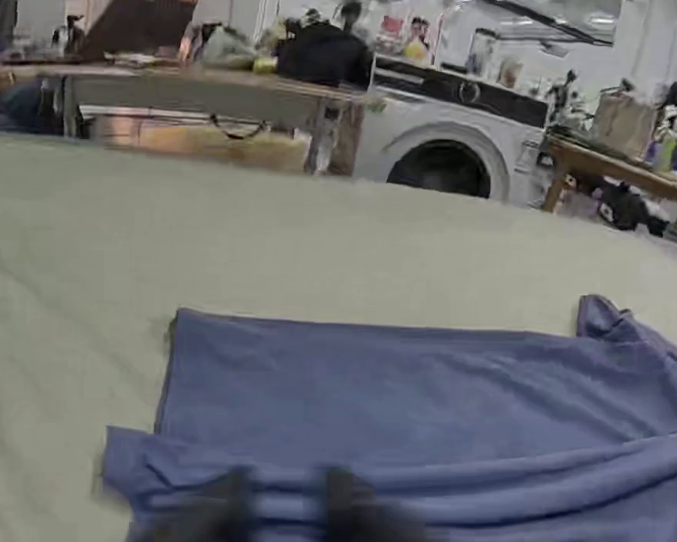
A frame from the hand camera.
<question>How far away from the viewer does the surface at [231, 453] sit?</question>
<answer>roughly 25.9 cm</answer>
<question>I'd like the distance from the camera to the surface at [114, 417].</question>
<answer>roughly 25.8 cm</answer>
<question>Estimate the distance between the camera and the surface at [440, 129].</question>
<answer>roughly 125.1 cm</answer>
